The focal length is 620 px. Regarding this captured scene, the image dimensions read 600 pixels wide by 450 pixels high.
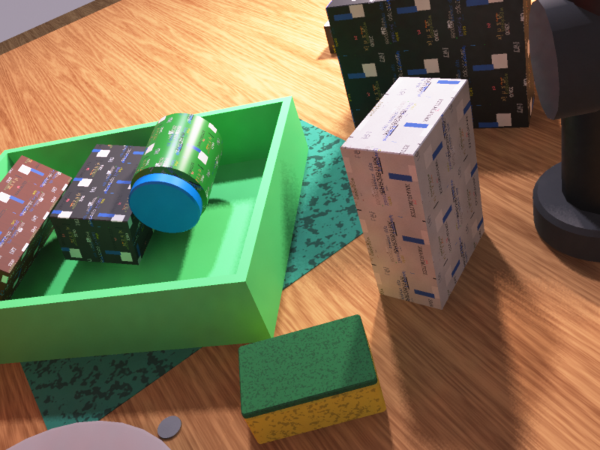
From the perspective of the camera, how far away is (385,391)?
0.47 meters

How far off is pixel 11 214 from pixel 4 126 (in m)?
0.52

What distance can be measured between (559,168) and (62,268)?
1.750 ft

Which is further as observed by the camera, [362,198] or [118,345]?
[118,345]

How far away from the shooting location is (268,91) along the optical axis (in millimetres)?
918

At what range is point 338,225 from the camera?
63.4 centimetres

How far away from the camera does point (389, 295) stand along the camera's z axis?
540mm

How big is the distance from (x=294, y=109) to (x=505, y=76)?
234 millimetres

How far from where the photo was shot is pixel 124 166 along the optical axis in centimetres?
70.2

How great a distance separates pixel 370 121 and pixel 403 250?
106 millimetres

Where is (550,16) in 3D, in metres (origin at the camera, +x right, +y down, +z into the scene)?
(0.169, -0.140, 0.416)

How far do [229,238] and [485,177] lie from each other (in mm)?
274

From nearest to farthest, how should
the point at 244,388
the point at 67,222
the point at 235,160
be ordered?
the point at 244,388 < the point at 67,222 < the point at 235,160

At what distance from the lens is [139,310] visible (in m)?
0.53

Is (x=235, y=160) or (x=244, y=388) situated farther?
(x=235, y=160)

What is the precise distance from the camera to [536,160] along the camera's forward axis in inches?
24.79

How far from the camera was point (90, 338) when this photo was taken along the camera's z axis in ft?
1.86

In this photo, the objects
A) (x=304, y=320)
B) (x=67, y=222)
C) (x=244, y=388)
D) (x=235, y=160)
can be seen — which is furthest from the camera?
(x=235, y=160)

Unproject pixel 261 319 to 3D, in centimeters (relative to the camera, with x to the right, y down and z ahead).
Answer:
(-3.3, 7.9, 52.0)

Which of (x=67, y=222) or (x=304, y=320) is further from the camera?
(x=67, y=222)

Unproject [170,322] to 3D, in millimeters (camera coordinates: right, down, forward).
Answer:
(-112, 84, 537)

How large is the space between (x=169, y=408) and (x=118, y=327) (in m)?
0.09

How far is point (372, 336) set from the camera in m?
0.51
